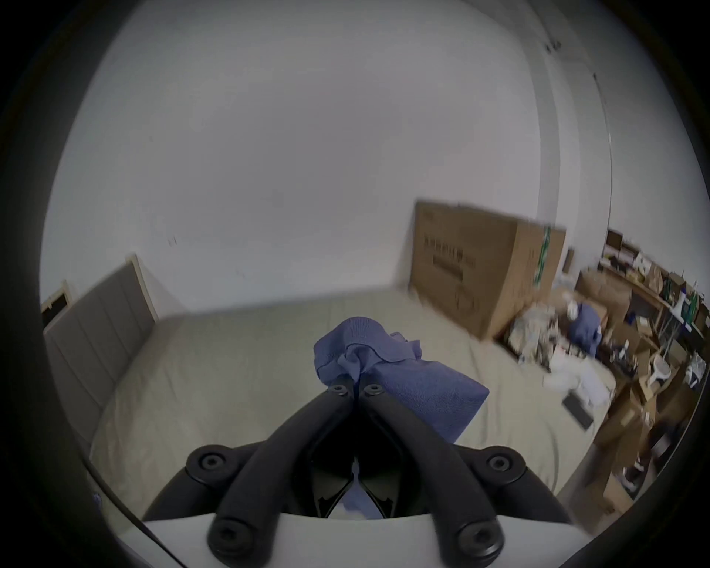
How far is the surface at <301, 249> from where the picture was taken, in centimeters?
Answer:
96.8 cm.
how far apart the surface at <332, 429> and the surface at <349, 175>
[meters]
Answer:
0.986 m.
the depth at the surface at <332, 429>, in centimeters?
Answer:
6.7 cm.
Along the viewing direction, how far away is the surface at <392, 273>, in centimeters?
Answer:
116.0 cm.
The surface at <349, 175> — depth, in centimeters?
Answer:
88.0 cm.
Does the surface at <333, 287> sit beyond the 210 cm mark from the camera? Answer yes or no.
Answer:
No.
